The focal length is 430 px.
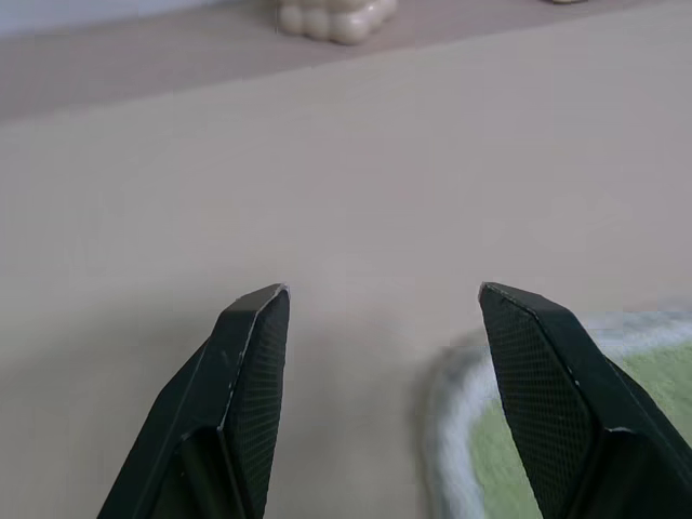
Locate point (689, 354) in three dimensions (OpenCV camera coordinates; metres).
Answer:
(0.117, 0.032, 0.142)

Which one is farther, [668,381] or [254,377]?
[668,381]

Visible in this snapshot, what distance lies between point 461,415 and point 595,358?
0.071 meters

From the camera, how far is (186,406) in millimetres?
61

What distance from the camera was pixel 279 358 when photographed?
88 mm

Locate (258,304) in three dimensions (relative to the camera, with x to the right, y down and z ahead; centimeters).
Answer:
(-1.7, 0.8, 8.2)

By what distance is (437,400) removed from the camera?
13.1 centimetres

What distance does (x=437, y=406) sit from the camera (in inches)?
5.13

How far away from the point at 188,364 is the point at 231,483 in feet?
0.063

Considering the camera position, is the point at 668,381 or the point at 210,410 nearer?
the point at 210,410

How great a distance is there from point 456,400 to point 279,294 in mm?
73

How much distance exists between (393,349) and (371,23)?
0.310m

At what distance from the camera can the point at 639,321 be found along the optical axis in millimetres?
151

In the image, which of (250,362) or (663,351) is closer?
(250,362)

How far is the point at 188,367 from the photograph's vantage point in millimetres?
67

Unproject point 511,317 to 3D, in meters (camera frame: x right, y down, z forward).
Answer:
(0.033, 0.011, 0.083)

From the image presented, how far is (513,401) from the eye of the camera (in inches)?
3.28

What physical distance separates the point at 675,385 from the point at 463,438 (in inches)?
2.90

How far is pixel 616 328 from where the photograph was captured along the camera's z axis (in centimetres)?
15.0

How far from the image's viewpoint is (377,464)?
4.63 inches
